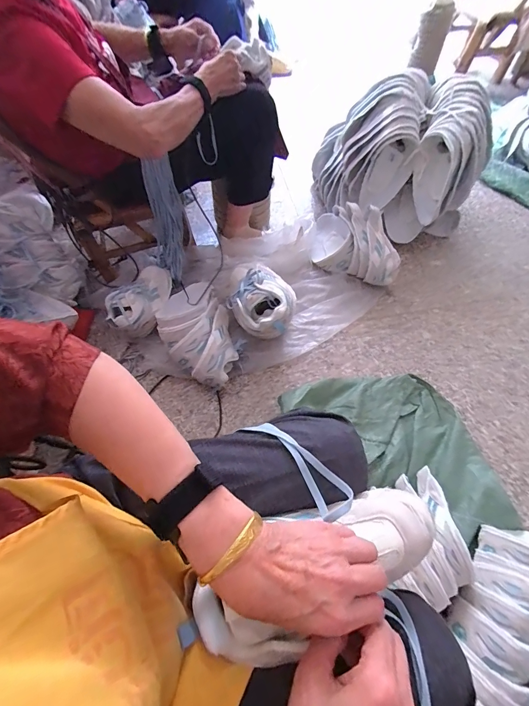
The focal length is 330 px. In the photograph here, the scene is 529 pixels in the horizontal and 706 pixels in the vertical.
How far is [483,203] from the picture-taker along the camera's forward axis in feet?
4.42

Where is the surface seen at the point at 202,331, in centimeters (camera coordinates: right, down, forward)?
(-16.1, -5.6, 85.7)

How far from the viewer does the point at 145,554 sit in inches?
12.23

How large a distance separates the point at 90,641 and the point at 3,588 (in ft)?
0.23

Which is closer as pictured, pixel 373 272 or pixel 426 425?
pixel 426 425

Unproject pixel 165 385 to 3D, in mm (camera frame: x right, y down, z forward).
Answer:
(-271, 88, 910)

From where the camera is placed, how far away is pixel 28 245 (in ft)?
2.66

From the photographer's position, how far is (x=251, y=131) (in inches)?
35.24

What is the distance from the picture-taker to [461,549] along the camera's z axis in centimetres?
59.2

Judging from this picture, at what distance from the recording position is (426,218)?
1.04 metres

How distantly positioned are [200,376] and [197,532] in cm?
62.2

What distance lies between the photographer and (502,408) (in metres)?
0.90

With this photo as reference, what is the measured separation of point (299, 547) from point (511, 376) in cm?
97.4

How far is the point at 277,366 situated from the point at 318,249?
1.714ft

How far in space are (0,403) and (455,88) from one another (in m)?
1.40

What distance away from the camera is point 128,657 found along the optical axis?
0.761 ft

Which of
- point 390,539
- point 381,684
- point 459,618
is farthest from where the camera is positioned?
point 459,618

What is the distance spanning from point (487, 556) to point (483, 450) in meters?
0.27

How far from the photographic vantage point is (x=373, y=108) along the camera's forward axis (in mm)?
1043

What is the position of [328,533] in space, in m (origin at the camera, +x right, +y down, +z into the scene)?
(0.053, 0.150, 0.276)

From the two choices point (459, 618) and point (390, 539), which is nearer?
point (390, 539)

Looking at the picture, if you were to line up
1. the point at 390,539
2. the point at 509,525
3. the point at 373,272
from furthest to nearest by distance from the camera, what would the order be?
the point at 373,272 > the point at 509,525 > the point at 390,539

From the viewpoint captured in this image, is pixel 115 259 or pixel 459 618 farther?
pixel 115 259
